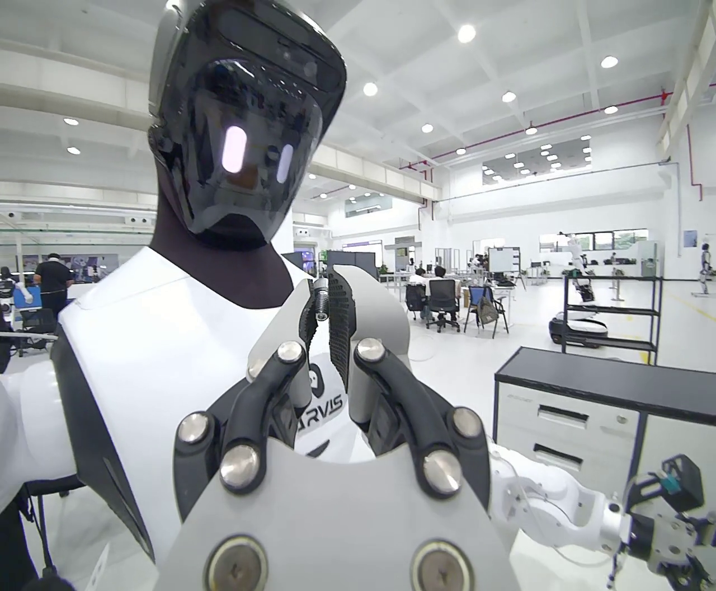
Input: Ranking point [436, 366] and point [433, 295] by distance from the camera, which comes out farther?
Output: I think point [433, 295].
Input: How far away does point [435, 170] sit from the point where this was shot, in feet? A rough figure will do.
Output: Maybe 24 feet.
Input: How far is point [434, 184] from where the picture was taken, in feet? A rough figure will do.
Output: About 24 feet from the camera.
Input: How far off is point [360, 201] from whoever took this picture, in feet? A rough figure will do.
Output: That's 21 feet.
Input: What depth would a depth sensor at the camera report for point [131, 101], in feet? A rough figure will do.
Output: The camera is 10 feet from point [131, 101].
Input: How far away does point [92, 200] sit from the point where this was shot, in feet? A rough figure will do.
Output: Somewhere near 17 feet.
